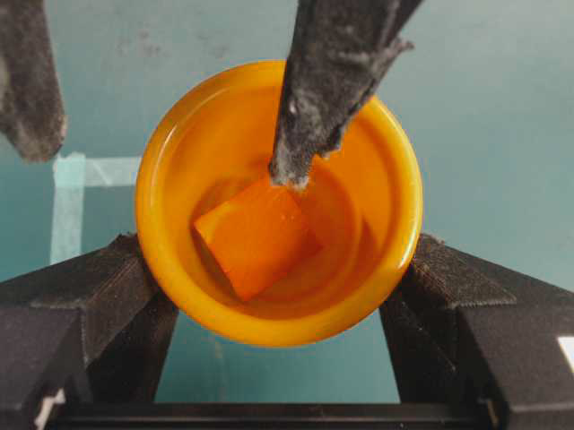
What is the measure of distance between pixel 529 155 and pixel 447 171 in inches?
1.43

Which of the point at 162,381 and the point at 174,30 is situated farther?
the point at 174,30

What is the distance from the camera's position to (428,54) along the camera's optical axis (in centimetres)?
25.1

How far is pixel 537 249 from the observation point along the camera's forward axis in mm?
233

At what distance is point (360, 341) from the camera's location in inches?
8.86

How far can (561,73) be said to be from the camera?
0.249m

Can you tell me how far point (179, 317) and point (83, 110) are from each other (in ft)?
0.320

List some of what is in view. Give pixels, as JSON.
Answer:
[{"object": "yellow-orange cup", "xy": [177, 269]}, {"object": "small orange block", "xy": [255, 235]}]

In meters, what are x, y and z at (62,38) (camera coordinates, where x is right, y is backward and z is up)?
(-0.095, -0.251, 0.077)

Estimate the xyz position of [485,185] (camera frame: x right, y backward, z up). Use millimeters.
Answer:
(87, -238, 11)

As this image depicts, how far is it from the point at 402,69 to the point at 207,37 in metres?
0.087

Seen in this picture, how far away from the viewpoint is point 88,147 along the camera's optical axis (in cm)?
24.0

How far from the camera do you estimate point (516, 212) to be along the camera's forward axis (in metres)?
0.236

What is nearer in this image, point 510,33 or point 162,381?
point 162,381

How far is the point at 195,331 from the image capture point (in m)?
0.225

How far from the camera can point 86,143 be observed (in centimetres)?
24.1

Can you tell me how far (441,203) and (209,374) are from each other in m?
0.117
